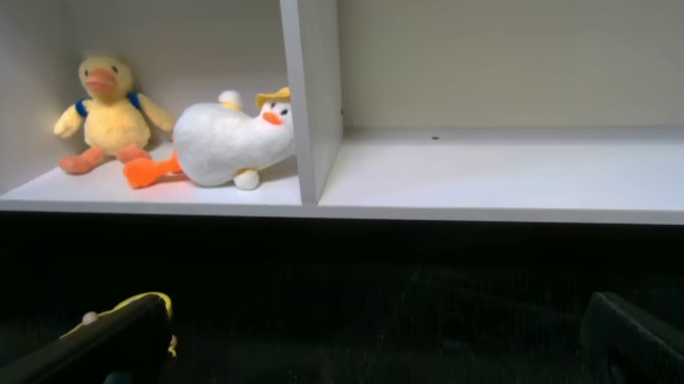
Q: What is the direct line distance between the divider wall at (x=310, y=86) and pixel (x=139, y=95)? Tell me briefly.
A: Looks like 10.3 in.
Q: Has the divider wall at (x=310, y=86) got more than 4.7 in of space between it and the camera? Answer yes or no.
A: yes
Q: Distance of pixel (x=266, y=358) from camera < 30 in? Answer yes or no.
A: yes
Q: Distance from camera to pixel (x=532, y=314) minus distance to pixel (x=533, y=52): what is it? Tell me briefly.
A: Looks like -4.5 in.
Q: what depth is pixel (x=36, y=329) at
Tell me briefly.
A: 13.4 in from the camera.
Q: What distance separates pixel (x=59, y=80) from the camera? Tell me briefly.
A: About 17.1 in.
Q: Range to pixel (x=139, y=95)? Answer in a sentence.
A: It's roughly 17.7 in from the lens.
